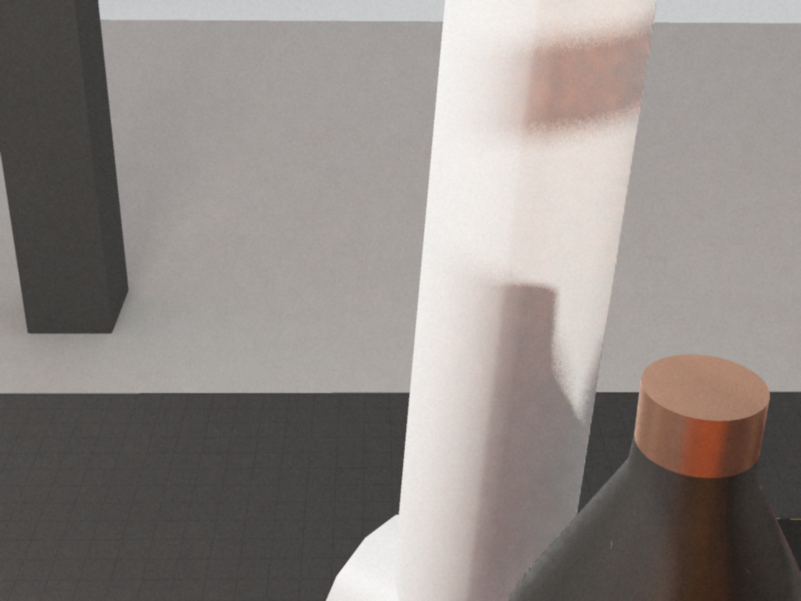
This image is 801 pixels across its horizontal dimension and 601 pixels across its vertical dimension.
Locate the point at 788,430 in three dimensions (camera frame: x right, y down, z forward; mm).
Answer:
(265, 89, 833)

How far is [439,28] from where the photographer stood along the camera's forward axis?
4624 mm

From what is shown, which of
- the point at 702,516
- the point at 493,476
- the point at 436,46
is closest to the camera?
the point at 702,516

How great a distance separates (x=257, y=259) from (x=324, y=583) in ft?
7.155

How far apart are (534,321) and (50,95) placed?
6.664ft

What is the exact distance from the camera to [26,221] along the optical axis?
2395 mm

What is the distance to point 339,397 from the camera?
0.864m

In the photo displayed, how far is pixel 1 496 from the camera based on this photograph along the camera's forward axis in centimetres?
75.9

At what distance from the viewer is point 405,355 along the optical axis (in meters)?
2.453

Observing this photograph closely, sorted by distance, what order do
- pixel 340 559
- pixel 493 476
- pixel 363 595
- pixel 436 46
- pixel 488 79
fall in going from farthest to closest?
pixel 436 46 → pixel 340 559 → pixel 363 595 → pixel 493 476 → pixel 488 79

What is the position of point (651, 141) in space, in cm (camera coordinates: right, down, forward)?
(73.4, -46.5, 356.3)

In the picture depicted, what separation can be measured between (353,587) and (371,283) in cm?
224.7

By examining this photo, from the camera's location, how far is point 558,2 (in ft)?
1.211

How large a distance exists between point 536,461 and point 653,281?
7.828 ft

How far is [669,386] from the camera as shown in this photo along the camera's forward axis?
0.290 meters

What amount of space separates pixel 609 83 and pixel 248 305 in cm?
228.8

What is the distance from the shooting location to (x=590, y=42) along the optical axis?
0.375m

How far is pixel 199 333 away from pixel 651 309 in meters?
0.966

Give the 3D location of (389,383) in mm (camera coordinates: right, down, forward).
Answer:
(-22, 160, 2360)

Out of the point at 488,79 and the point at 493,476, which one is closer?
the point at 488,79

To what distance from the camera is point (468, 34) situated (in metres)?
0.387

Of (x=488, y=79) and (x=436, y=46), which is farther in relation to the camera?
(x=436, y=46)
